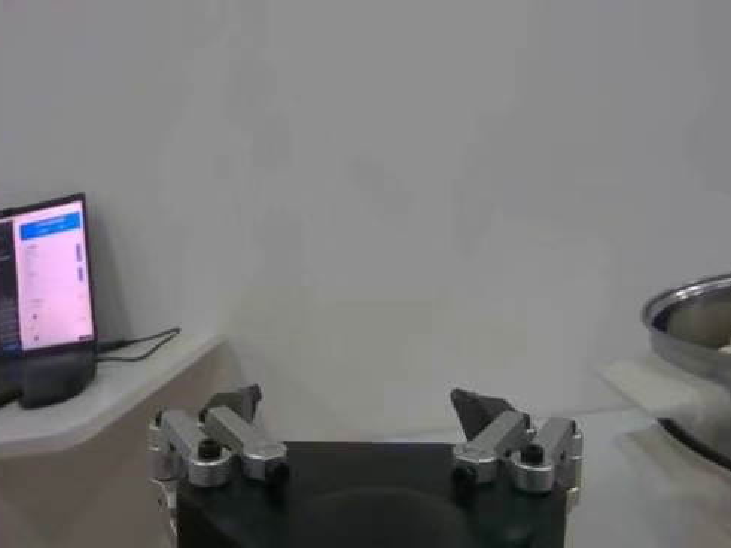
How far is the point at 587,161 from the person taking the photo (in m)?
0.661

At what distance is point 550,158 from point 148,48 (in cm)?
60.1

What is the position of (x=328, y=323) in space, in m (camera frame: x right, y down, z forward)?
(-0.056, 0.074, 0.728)

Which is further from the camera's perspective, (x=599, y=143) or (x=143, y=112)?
(x=143, y=112)

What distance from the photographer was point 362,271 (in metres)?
0.713

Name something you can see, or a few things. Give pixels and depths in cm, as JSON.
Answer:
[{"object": "laptop", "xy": [3, 292], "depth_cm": 73.5}]

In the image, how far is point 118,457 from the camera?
80.0 centimetres

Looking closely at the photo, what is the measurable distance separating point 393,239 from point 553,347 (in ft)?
0.878

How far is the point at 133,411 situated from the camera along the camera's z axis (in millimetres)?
785

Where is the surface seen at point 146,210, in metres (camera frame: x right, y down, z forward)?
(-0.341, -0.098, 0.743)

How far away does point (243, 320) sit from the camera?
0.743m

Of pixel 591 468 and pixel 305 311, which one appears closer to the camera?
pixel 591 468

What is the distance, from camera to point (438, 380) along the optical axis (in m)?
0.717

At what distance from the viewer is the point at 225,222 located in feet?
2.392

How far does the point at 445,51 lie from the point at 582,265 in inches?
13.48

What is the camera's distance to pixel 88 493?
81.8 centimetres

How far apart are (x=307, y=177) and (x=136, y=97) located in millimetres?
294

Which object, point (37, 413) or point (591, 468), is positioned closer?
point (37, 413)
